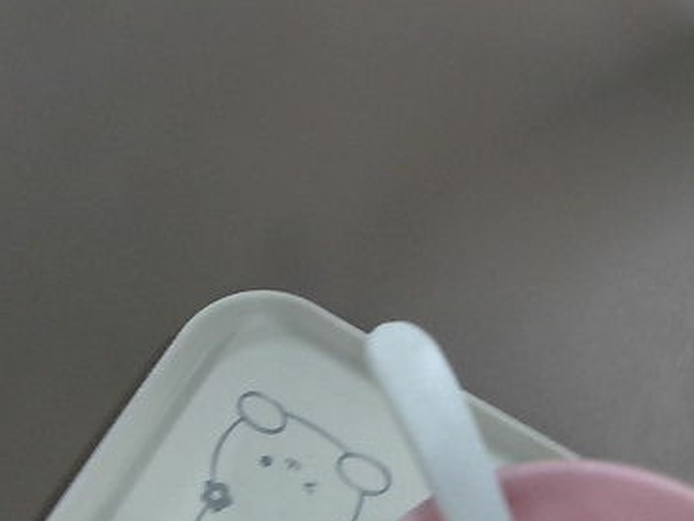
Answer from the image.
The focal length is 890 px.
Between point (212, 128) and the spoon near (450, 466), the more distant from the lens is point (212, 128).
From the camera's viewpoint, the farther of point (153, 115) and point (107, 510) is point (153, 115).
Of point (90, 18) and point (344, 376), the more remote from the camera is point (90, 18).
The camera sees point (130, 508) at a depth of 0.286 meters.
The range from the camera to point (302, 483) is 0.300 meters.
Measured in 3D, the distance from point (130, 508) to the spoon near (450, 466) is 0.110 meters.
